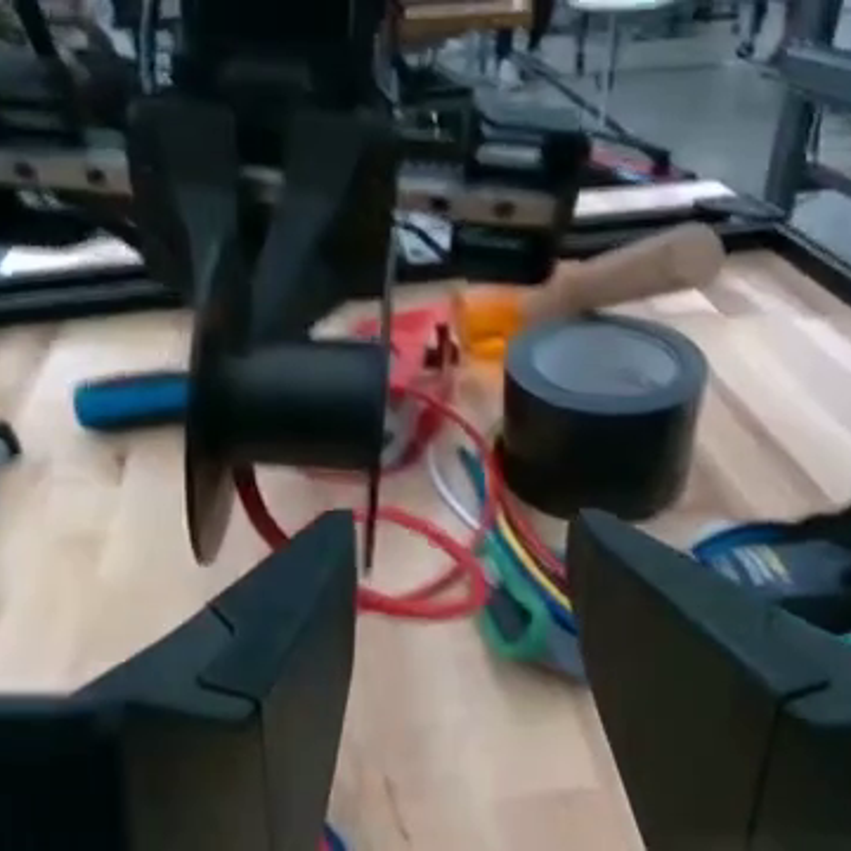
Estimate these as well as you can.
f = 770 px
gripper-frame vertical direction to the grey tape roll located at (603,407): down
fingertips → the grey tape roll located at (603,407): 27.9 cm
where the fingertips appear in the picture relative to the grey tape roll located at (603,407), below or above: below
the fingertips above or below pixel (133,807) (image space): above
